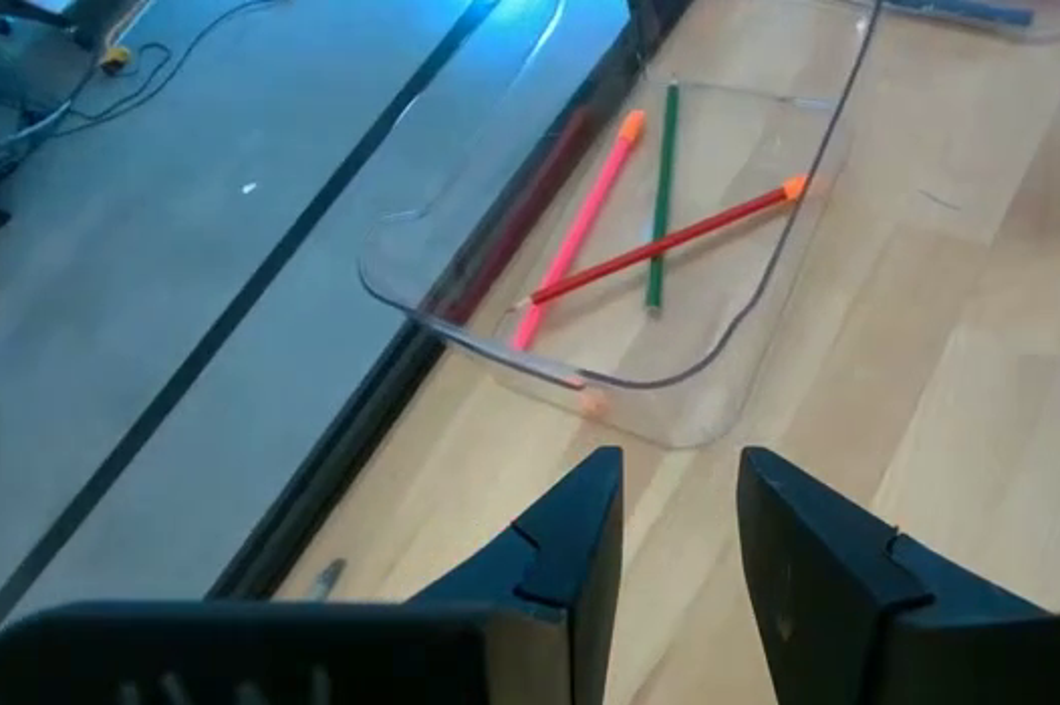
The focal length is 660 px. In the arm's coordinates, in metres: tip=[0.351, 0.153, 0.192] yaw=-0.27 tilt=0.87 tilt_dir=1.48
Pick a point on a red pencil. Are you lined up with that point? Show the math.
Red pencil: at (782, 194)
Spot straight below the gripper: (749, 630)
Error right in the picture ~ 0.040 m
Error up in the picture ~ 0.225 m
Picture right, in the arm's axes = (cos(yaw), sin(yaw)) = (cos(-0.27), sin(-0.27)) = (0.964, -0.267)
Picture up, in the arm's axes = (-sin(yaw), cos(yaw)) = (0.267, 0.964)
Move = error right * picture right + error up * picture up = 0.040 * (0.964, -0.267) + 0.225 * (0.267, 0.964) = (0.099, 0.206) m
New position = tip + move = (0.351, 0.153) + (0.099, 0.206) = (0.450, 0.359) m
Distance to move = sqrt(0.099**2 + 0.206**2) = 0.229 m
Lined up (within 0.02 m)? 0.229 >= 0.02, so no
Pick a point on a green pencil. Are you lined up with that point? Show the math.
Green pencil: at (674, 91)
Spot straight below the gripper: (749, 630)
Error right in the picture ~ -0.016 m
Error up in the picture ~ 0.323 m
Picture right, in the arm's axes = (cos(yaw), sin(yaw)) = (cos(-0.27), sin(-0.27)) = (0.964, -0.267)
Picture up, in the arm's axes = (-sin(yaw), cos(yaw)) = (0.267, 0.964)
Move = error right * picture right + error up * picture up = -0.016 * (0.964, -0.267) + 0.323 * (0.267, 0.964) = (0.071, 0.316) m
New position = tip + move = (0.351, 0.153) + (0.071, 0.316) = (0.422, 0.469) m
Distance to move = sqrt(0.071**2 + 0.316**2) = 0.324 m
Lined up (within 0.02 m)? 0.324 >= 0.02, so no
